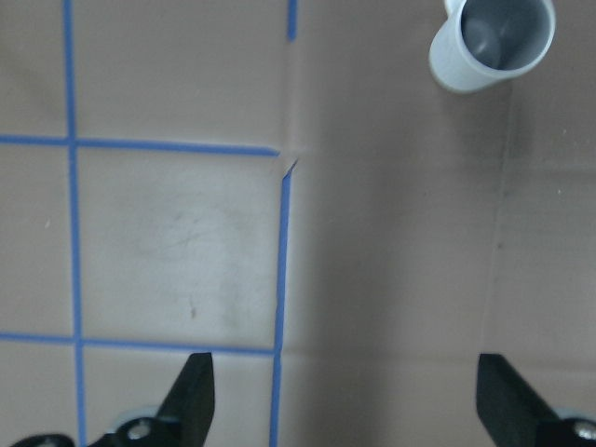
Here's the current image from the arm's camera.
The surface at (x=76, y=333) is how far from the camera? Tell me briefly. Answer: From the lens, the surface at (x=76, y=333) is about 20.3 inches away.
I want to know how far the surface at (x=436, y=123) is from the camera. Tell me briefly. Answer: The surface at (x=436, y=123) is at a depth of 18.6 inches.
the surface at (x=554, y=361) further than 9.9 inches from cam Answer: yep
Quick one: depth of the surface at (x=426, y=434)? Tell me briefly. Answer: Seen from the camera, the surface at (x=426, y=434) lies at a depth of 20.7 inches.
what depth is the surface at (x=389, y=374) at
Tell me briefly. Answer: The estimated depth of the surface at (x=389, y=374) from the camera is 20.3 inches.
